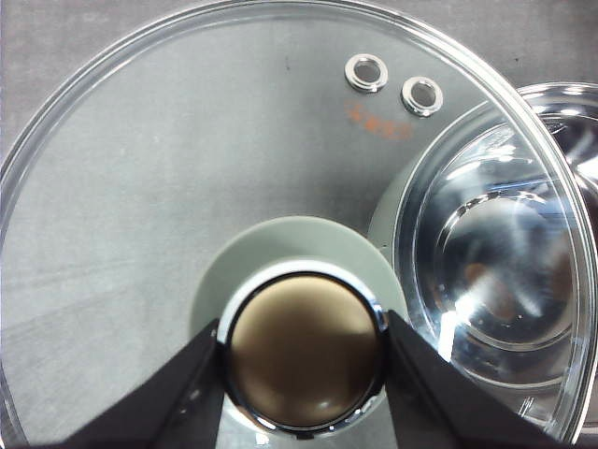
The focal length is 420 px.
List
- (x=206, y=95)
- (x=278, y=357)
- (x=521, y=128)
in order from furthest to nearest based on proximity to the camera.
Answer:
(x=206, y=95) → (x=521, y=128) → (x=278, y=357)

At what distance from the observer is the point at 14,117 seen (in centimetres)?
45.1

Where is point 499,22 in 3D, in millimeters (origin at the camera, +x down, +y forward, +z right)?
(-212, 451, 199)

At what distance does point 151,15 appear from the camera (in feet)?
1.532

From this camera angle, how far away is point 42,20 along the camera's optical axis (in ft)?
1.544

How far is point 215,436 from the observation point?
98 mm

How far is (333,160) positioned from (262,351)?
344 mm

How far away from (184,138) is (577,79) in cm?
41.0

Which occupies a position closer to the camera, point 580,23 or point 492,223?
point 492,223

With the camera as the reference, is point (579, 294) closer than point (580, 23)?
Yes

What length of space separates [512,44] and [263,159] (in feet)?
0.943

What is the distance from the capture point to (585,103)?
0.914 feet

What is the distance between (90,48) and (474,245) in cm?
44.6

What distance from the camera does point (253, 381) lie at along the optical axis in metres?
0.102

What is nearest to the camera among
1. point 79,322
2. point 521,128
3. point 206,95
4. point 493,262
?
point 521,128

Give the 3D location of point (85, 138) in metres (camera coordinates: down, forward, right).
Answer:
(-0.088, 0.445, -0.235)

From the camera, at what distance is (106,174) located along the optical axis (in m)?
0.437

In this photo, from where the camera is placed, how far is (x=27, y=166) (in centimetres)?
15.1

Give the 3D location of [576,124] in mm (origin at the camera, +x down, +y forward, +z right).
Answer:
(-68, 293, 183)

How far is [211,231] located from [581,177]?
33.7cm

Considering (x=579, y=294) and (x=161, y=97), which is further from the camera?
(x=161, y=97)

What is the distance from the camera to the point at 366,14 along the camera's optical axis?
0.172 metres

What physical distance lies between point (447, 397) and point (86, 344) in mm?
414
